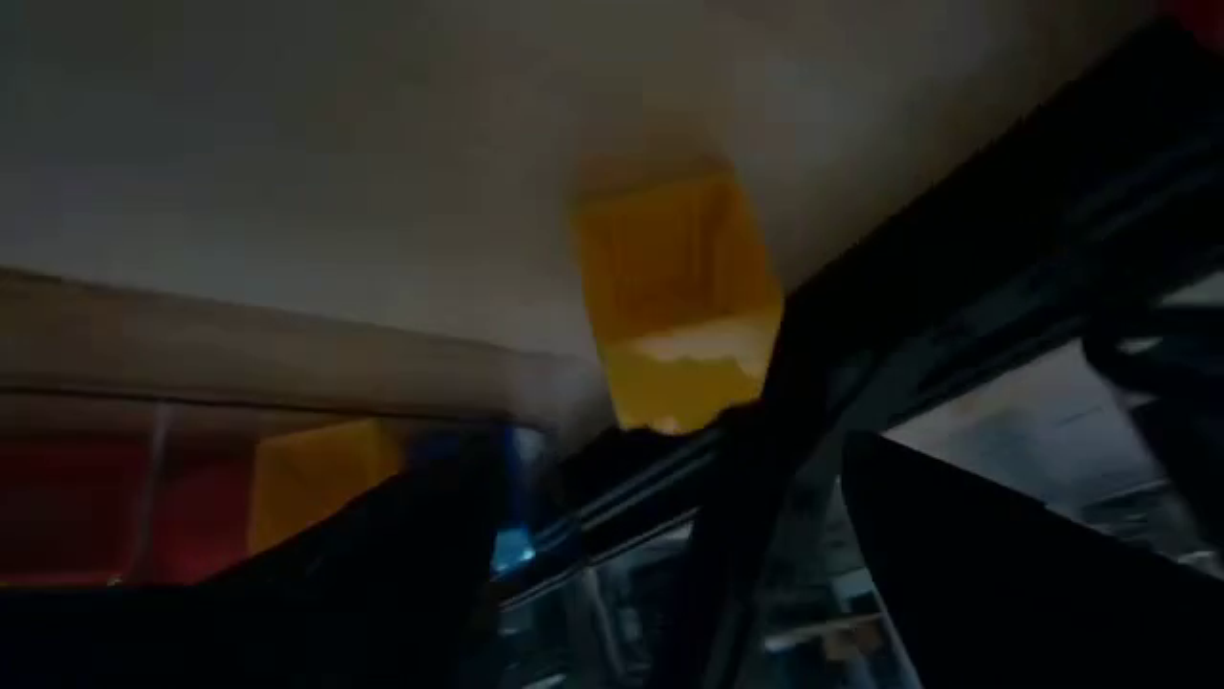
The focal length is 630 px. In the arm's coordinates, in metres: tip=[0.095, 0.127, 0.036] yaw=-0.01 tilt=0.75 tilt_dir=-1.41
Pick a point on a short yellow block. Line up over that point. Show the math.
Short yellow block: pixel (679, 288)
Going straight down, the gripper lands at: (663, 385)
Offset right in the image ≈ 0.004 m
Offset up in the image ≈ 0.016 m
Image right, in the arm's axes = (cos(yaw), sin(yaw)) = (cos(-0.01), sin(-0.01)) = (1.000, -0.010)
Image up, in the arm's axes = (-sin(yaw), cos(yaw)) = (0.010, 1.000)
Move = offset right * image right + offset up * image up = 0.004 * (1.000, -0.010) + 0.016 * (0.010, 1.000) = (0.004, 0.016) m
New position = tip + move = (0.095, 0.127) + (0.004, 0.016) = (0.099, 0.143) m
Length of the move = sqrt(0.004^2 + 0.016^2) = 0.016 m
Already lined up (within 0.02 m)? 0.016 < 0.02, so yes
